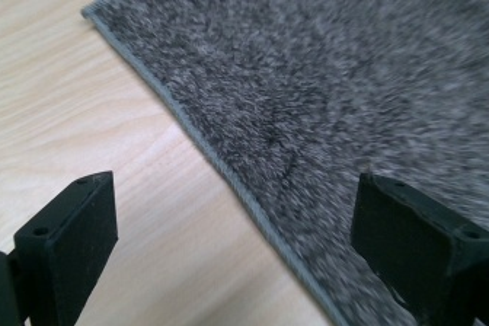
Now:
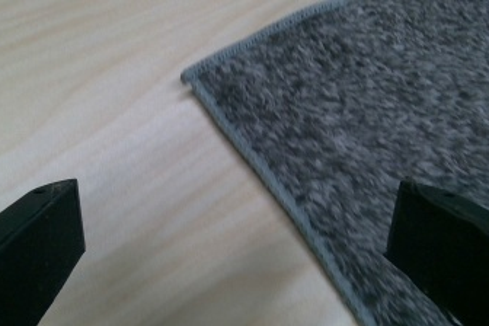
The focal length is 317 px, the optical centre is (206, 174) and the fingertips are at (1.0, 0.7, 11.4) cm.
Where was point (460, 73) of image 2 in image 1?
[305, 3]
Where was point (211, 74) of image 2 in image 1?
[104, 10]
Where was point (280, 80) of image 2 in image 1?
[159, 13]
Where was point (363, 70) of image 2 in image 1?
[225, 4]
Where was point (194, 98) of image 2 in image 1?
[93, 28]
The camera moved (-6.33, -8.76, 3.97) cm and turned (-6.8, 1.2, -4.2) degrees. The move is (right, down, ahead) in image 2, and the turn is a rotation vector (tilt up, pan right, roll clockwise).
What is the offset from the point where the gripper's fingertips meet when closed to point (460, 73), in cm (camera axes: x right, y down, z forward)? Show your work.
Match in image 1: (305, 3)
Lens distortion: small
Without the rotation = (305, 3) rotated by (6.8, -1.2, 4.2) degrees = (319, -39)
Parallax in x = 319 - 460 = -141 px
Pixels from centre = 319 - 206 = 113 px
Depth = (focal length * move right - pixels from centre * move ahead) / parallax = (317 * (-6.33) - 113 * 3.97) / (-141) = (-2006.61 - 448.61) / (-141) = -2455.22 / (-141) = 17.4 cm
Right of the camera: about 14.1 cm
Down from the camera: about -5.6 cm
Offset = (right, down, depth) - fingertips = (14.1, -5.6, 17.4) - (1.0, 0.7, 11.4) = (13.1, -6.3, 6.0) cm
Between the fingers? no
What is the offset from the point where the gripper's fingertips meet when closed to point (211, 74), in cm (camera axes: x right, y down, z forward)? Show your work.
Match in image 1: (104, 10)
Lens distortion: small
Without the rotation = (104, 10) rotated by (6.8, -1.2, 4.2) degrees = (103, -51)
Parallax in y = -51 - 74 = -125 px
Pixels from centre = -51 - 174 = -225 px
Depth = (focal length * move down - pixels from centre * move ahead) / parallax = (317 * (-8.76) - (-225) * 3.97) / (-125) = (-2776.92 - (-893.25)) / (-125) = -1883.67 / (-125) = 15.1 cm
Right of the camera = (x - centre x) * depth / focal length = (211 - 206) * 15.1 / 317 = 0.2 cm
Down from the camera = (y - centre y) * depth / focal length = (74 - 174) * 15.1 / 317 = -4.8 cm
Offset = (right, down, depth) - fingertips = (0.2, -4.8, 15.1) - (1.0, 0.7, 11.4) = (-0.8, -5.5, 3.7) cm
Between the fingers? no
